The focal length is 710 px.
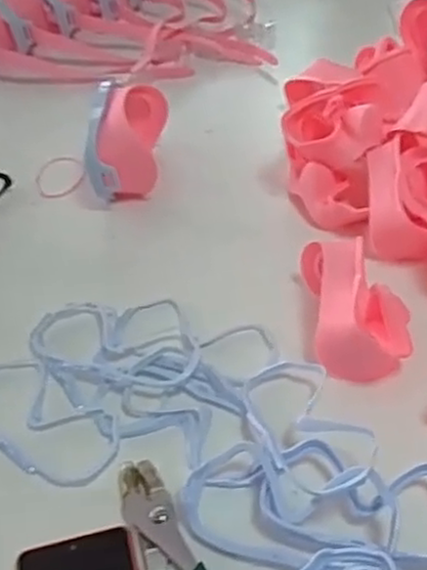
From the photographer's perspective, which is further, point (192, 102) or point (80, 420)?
point (192, 102)

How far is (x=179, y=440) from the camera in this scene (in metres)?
0.553

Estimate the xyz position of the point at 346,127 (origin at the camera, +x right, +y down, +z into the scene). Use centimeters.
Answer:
(13.6, -15.7, 72.6)

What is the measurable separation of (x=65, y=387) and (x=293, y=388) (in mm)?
186

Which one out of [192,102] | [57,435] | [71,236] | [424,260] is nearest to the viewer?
[57,435]

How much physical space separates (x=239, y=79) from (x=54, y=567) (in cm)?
63.6

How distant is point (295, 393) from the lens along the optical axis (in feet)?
1.903

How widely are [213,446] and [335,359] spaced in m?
0.121

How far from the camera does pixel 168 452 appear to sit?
1.786 feet

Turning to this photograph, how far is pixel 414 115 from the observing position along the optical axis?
27.35 inches

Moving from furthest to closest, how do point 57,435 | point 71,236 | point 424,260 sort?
point 71,236, point 424,260, point 57,435

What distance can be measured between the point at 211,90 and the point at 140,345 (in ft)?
1.293

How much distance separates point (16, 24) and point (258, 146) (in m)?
0.338

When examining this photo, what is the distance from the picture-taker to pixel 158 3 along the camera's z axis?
1.075 metres

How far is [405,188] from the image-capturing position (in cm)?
69.7

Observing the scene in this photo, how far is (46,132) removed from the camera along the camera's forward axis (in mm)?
1096

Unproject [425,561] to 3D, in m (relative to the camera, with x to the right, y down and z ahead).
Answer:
(0.147, 0.193, 0.463)

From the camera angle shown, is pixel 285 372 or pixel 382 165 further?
pixel 382 165

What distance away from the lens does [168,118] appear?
857 millimetres

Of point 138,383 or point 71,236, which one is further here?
point 71,236

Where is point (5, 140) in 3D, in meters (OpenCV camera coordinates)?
(-0.279, -0.193, 1.062)

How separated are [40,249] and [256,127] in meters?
0.329

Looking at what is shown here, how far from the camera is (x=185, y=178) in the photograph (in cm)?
85.6
